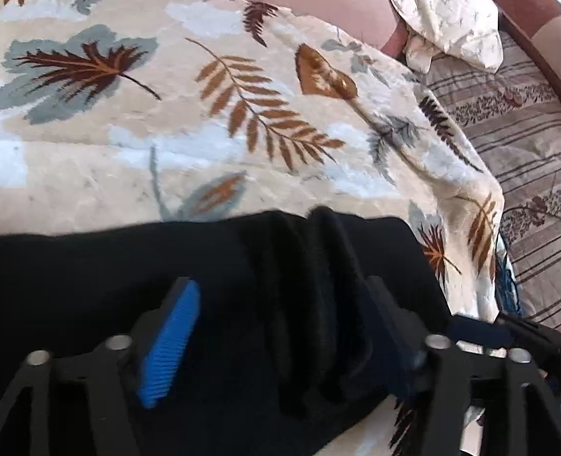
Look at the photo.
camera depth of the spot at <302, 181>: 10.2 in.
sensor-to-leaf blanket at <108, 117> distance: 7.2 in.
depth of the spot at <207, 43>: 11.0 in.
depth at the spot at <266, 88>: 11.7 in.
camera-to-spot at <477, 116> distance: 20.6 in.
